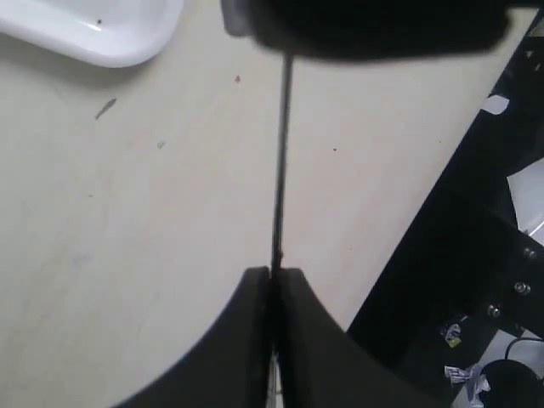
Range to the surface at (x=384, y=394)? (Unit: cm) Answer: I'd say 6.2 centimetres.
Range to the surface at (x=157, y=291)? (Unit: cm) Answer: I'd say 24.4 centimetres.
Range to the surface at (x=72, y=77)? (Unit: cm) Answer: I'd say 19.5 centimetres.
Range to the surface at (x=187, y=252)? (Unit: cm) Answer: I'd say 24.3 centimetres.
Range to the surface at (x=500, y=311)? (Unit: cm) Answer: I'd say 32.3 centimetres.
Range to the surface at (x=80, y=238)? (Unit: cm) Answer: I'd say 21.8 centimetres.
